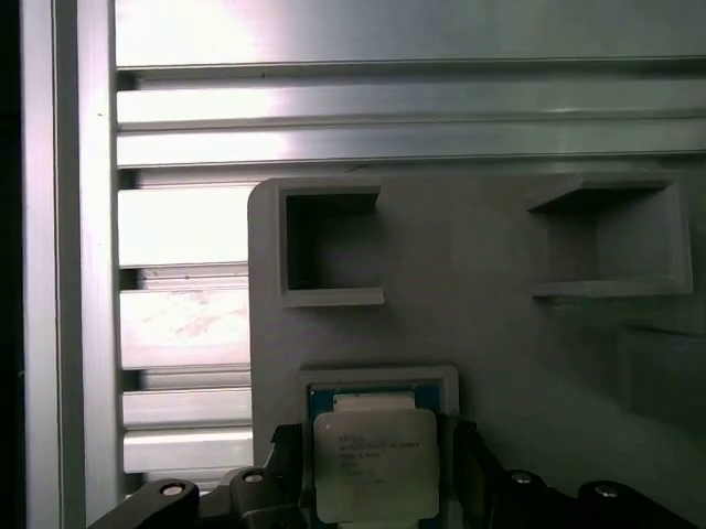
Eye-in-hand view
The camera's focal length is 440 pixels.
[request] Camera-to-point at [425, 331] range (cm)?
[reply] 16.7
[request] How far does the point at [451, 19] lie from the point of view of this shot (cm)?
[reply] 17.8
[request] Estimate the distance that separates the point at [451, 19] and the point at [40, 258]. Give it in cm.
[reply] 19.1
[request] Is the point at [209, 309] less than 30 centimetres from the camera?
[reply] yes
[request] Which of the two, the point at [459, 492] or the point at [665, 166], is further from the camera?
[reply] point at [665, 166]
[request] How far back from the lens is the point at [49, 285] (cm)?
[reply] 17.0
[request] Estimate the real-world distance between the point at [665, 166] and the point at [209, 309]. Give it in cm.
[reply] 19.6
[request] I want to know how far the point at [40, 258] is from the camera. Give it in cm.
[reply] 17.0
